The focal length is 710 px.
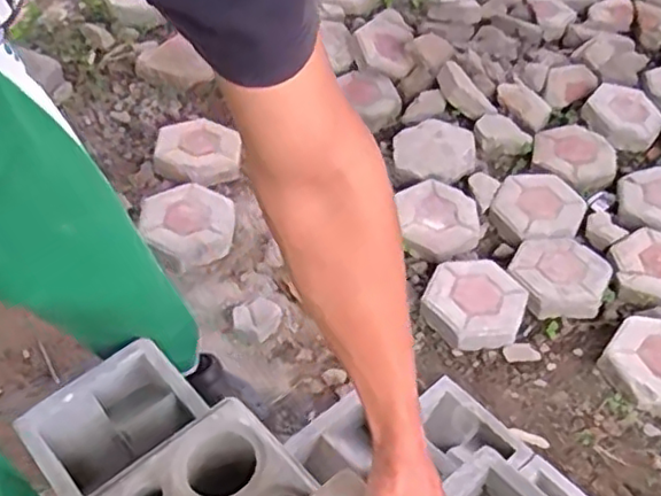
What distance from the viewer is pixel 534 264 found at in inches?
58.78

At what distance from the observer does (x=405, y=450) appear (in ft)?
1.709

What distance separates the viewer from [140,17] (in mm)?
1922

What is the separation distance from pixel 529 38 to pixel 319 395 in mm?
1177

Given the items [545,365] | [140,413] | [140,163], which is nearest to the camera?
[140,413]

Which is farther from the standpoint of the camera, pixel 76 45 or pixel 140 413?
pixel 76 45

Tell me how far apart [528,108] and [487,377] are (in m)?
0.773

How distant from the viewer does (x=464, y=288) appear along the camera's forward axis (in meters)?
1.433

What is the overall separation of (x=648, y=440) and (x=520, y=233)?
20.09 inches

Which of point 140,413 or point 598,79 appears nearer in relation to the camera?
point 140,413

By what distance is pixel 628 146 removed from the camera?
1.695 meters

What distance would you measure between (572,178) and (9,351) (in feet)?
4.175

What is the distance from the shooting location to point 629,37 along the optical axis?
1993 mm

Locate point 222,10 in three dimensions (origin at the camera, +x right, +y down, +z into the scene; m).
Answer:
(-0.048, -0.104, 0.314)

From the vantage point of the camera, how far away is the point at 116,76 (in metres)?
1.840

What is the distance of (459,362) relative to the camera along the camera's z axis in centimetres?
137.0

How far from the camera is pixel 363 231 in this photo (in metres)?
0.415

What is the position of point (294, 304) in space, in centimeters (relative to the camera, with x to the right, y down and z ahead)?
(-7.3, 11.5, 143.4)

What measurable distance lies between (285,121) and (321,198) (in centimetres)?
5.1

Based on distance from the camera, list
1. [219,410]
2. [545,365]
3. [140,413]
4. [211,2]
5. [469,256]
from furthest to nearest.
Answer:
[469,256]
[545,365]
[140,413]
[219,410]
[211,2]

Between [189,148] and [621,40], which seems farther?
[621,40]

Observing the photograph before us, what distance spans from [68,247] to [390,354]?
41.1 cm

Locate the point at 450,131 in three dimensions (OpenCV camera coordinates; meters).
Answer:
(0.291, -0.282, 1.721)
